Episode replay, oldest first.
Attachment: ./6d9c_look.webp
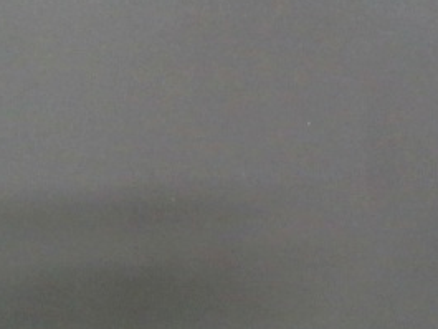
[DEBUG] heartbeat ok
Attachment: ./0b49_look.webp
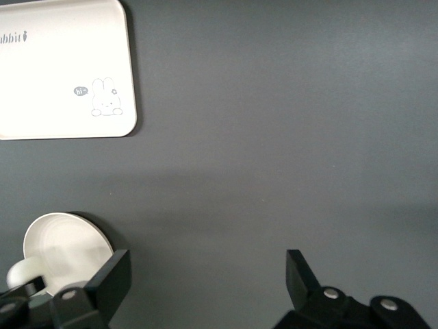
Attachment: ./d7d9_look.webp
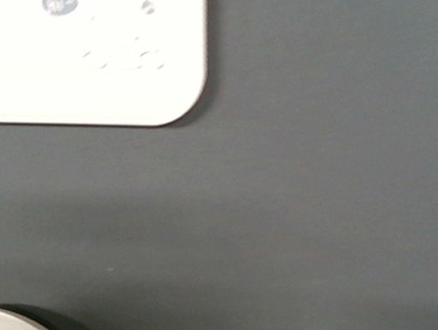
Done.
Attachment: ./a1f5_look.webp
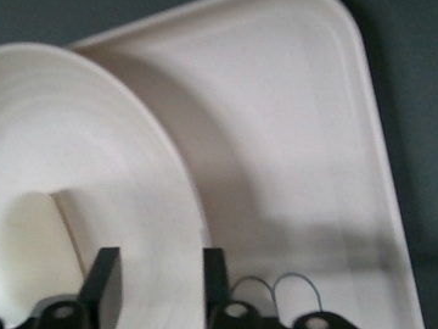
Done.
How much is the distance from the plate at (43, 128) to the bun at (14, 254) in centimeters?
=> 6.8
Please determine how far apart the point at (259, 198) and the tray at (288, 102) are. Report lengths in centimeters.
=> 4.3
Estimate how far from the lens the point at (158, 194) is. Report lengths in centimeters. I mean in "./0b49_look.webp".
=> 47.9
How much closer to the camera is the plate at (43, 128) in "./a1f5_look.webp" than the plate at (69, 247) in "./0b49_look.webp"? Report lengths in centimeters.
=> 28.8
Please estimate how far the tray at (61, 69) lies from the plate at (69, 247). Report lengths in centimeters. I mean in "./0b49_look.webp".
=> 34.2
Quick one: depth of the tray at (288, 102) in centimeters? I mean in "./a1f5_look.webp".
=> 19.8
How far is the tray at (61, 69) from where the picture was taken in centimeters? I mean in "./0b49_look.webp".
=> 45.0
